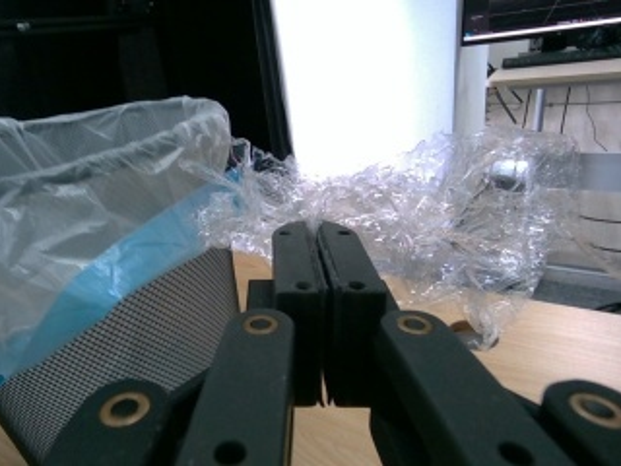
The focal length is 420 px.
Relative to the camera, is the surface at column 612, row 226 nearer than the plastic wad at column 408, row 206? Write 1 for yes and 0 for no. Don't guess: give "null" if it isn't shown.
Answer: 0
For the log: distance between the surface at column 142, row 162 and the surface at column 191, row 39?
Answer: It comes to 153.5cm.
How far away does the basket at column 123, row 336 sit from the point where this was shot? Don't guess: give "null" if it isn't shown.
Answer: Somewhere near 24.5cm.
